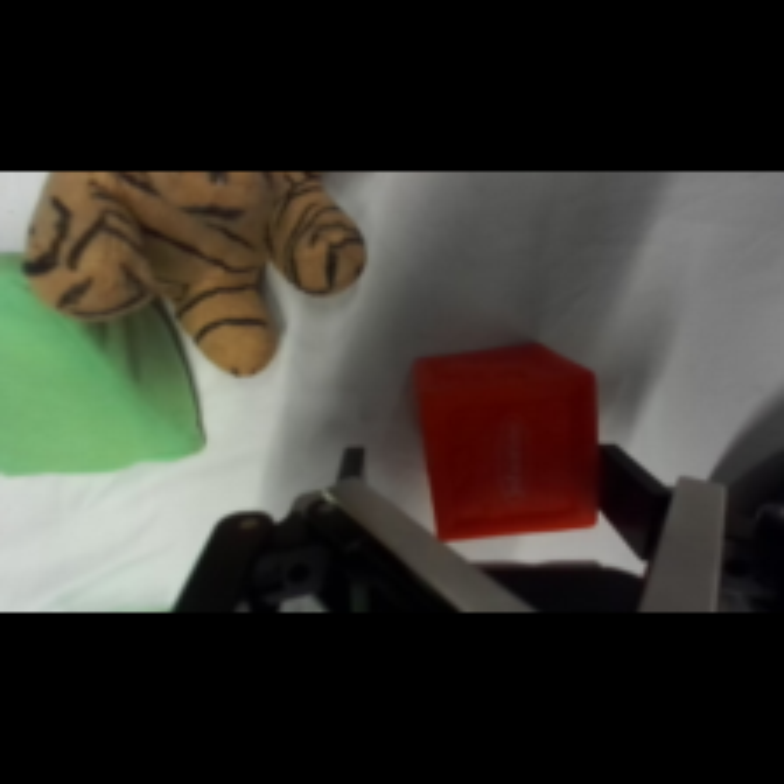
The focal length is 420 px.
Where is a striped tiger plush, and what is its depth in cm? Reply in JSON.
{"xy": [103, 246], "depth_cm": 10.3}
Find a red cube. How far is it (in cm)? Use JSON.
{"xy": [509, 435], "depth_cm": 14.0}
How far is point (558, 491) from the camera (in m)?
0.144
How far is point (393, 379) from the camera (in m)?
0.186
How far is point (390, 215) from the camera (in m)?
0.169
